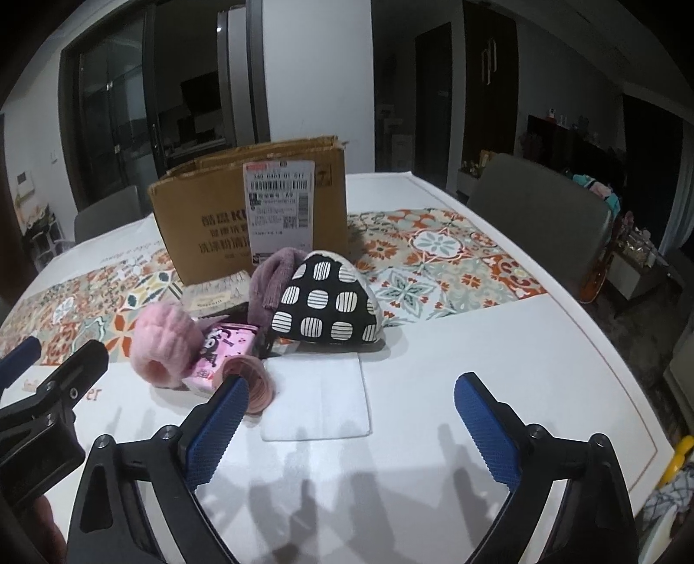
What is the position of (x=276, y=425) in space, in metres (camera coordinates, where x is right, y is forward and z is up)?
(-0.056, 0.181, -0.095)

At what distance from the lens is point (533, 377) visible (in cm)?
19.8

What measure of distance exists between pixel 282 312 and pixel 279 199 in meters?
0.124

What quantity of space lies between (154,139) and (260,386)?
69.91 inches

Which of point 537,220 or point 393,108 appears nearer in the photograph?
point 537,220

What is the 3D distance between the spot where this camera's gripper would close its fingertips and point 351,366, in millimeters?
96

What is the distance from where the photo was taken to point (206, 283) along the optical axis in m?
0.279

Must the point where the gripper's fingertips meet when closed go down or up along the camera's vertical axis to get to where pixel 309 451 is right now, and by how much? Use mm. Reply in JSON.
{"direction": "down", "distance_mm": 71}

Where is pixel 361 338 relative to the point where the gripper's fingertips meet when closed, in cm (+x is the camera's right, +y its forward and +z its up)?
(0.8, 8.5, 0.5)

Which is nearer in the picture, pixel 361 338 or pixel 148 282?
pixel 361 338

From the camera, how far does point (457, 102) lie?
75.99 inches

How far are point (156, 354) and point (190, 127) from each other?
399.2 centimetres

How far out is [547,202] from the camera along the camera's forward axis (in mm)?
367

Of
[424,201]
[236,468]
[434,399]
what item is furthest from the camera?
[424,201]

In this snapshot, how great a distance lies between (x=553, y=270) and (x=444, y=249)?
20.0 cm

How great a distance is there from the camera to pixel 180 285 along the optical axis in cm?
32.7

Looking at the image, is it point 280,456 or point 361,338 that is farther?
point 361,338

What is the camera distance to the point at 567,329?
23.5 centimetres

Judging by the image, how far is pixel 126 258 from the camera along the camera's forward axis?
0.419 metres

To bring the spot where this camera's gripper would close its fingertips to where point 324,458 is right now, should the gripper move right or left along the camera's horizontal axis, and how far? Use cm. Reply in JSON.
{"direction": "left", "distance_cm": 1.9}

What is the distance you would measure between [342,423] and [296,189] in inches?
8.72

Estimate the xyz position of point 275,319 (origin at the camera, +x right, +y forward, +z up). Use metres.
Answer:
(-0.062, 0.212, -0.017)

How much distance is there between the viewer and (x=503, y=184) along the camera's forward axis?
0.469 metres

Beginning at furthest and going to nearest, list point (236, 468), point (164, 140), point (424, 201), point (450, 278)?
point (164, 140) > point (424, 201) > point (450, 278) > point (236, 468)

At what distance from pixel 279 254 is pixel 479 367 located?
0.700 ft

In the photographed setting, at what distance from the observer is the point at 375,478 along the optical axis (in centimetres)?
14.9

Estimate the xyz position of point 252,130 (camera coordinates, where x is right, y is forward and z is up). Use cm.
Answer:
(-57.2, 125.3, 97.9)
